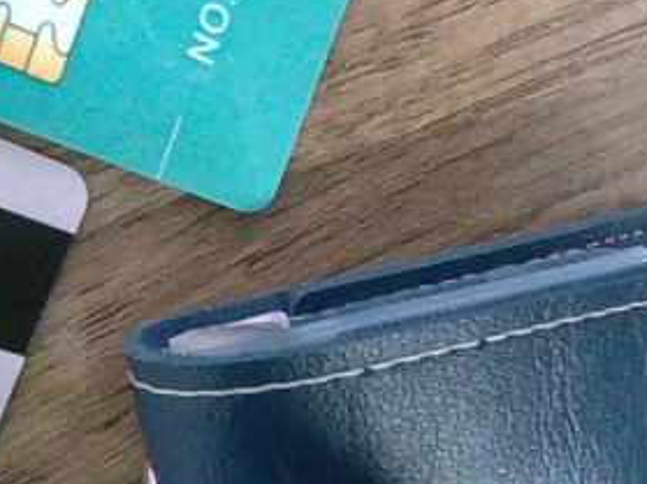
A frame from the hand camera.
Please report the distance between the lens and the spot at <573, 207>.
0.114 metres, roughly.
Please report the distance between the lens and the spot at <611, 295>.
0.092 metres, roughly.
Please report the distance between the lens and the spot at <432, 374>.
0.087 metres, roughly.
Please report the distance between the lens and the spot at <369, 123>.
0.100 metres, roughly.
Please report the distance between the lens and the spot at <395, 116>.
0.101 metres, roughly.
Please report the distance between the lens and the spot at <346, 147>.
0.099 metres, roughly.
